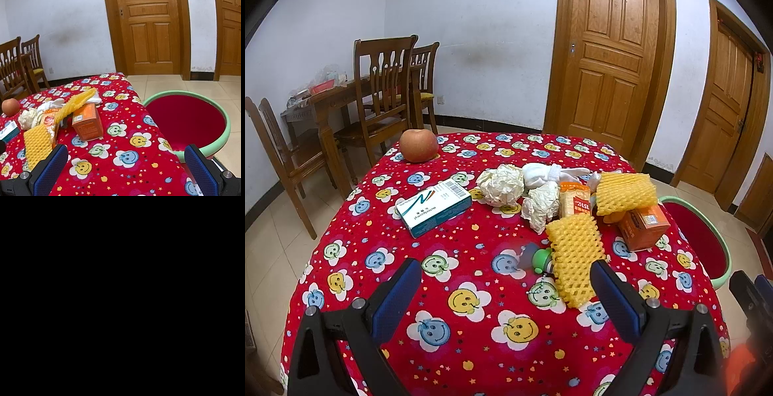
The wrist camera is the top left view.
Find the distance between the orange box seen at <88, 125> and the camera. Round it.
The depth is 0.23 m.
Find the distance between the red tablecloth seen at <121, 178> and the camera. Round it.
The depth is 0.17 m.
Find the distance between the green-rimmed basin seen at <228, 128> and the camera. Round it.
The depth is 0.22 m.
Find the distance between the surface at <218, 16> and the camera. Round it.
The depth is 1.13 m.
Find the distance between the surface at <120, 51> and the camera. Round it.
The depth is 1.79 m.
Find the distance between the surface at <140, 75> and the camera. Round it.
The depth is 2.00 m.
